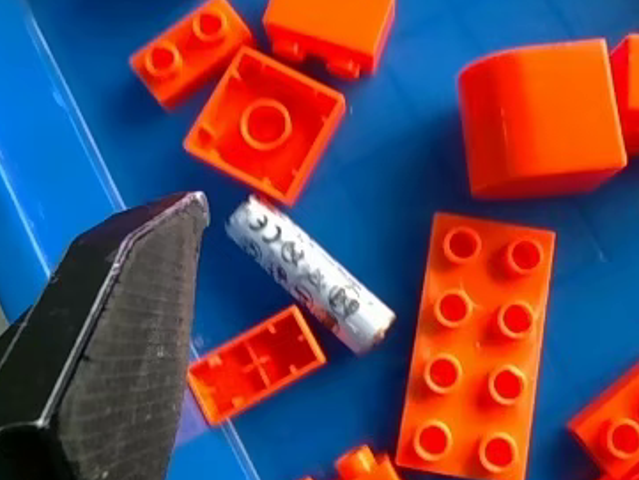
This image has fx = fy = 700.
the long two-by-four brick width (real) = 3.0 cm
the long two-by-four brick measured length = 5.9 cm
